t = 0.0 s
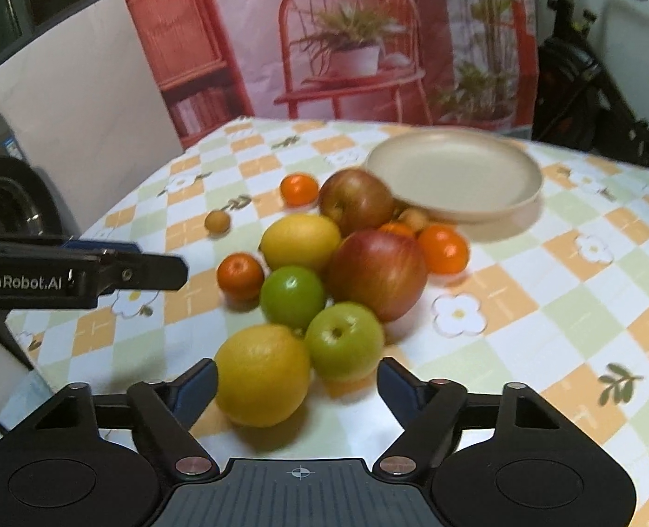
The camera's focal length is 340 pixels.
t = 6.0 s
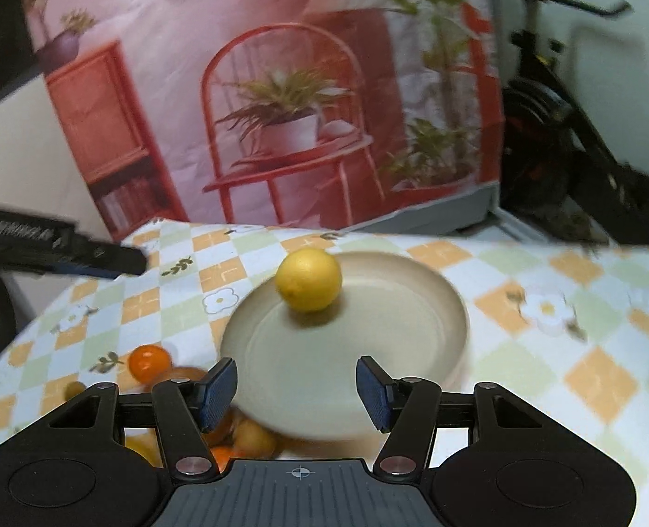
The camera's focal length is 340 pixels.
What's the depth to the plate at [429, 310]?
28.2 centimeters.
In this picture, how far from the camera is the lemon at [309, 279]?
29.0 centimeters.
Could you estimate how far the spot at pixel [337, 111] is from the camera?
84.6 centimeters.
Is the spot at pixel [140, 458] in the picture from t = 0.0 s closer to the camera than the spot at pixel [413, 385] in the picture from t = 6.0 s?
Yep.
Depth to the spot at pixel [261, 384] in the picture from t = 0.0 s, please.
17.0 centimeters.
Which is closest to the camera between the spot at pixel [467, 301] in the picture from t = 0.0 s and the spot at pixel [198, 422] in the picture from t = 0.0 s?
The spot at pixel [198, 422] in the picture from t = 0.0 s.
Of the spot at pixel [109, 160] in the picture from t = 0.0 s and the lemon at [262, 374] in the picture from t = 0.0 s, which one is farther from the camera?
The spot at pixel [109, 160] in the picture from t = 0.0 s.
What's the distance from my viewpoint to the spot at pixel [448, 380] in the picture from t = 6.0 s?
20.6 centimeters.
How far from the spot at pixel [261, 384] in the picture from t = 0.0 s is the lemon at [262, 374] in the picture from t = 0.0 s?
0.5 centimeters.
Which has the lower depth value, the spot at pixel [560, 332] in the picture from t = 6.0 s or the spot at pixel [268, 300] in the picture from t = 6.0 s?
The spot at pixel [560, 332] in the picture from t = 6.0 s.
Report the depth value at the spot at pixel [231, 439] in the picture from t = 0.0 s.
19.4 centimeters.
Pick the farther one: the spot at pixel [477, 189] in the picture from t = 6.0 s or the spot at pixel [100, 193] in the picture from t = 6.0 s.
The spot at pixel [477, 189] in the picture from t = 6.0 s.
